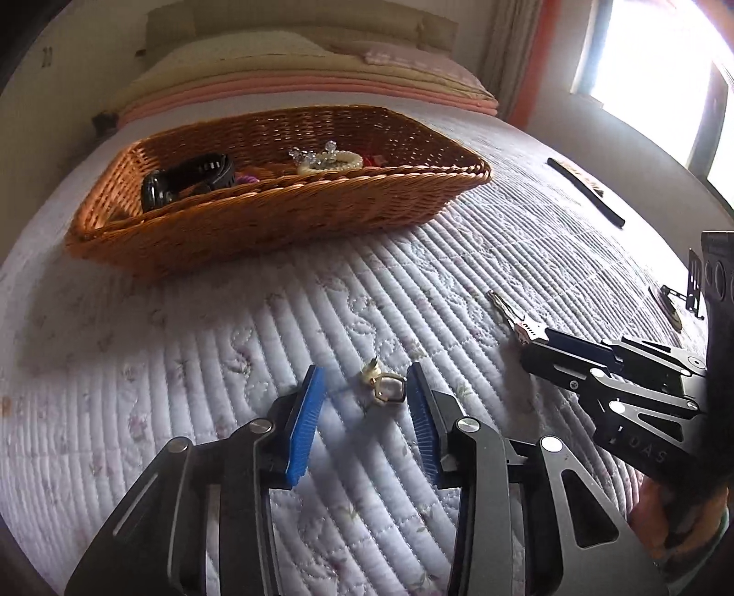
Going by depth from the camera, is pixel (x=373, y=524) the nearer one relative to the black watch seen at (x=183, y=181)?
Yes.
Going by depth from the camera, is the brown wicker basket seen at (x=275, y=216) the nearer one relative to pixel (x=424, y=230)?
Yes.
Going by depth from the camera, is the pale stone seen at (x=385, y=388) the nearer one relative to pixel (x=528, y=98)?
Yes.
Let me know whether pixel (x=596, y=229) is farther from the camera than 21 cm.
Yes.
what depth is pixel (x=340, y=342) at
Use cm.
14.1 cm.
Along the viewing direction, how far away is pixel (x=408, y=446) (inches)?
4.4 in.
